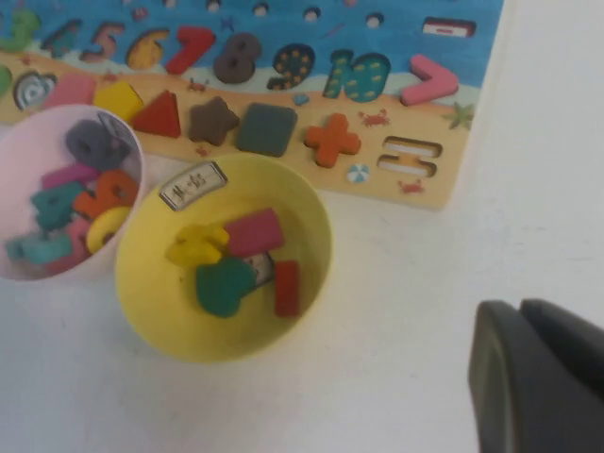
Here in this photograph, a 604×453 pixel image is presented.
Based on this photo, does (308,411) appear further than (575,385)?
Yes

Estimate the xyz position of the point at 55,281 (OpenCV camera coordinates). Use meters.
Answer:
(-0.140, 0.029, 0.337)

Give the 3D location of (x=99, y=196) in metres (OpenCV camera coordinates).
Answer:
(-0.128, -0.024, 0.376)

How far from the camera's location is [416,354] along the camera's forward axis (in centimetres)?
30.9

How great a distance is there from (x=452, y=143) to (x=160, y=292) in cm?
19.6

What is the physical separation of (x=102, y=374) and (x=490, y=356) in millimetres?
294

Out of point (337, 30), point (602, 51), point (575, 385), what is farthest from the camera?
point (337, 30)

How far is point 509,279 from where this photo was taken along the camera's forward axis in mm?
312

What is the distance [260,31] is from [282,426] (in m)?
0.27

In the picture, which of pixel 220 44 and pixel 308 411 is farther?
pixel 220 44

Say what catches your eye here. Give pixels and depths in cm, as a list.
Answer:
- yellow bowl (161, 302): 34.0 cm

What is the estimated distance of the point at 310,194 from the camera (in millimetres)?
319

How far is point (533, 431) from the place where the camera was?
68 millimetres

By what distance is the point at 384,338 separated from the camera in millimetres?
316

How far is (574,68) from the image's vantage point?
34.8 centimetres

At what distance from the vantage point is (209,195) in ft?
1.15

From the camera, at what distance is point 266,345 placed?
0.30m

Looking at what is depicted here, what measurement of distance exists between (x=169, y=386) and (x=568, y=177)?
0.848 feet
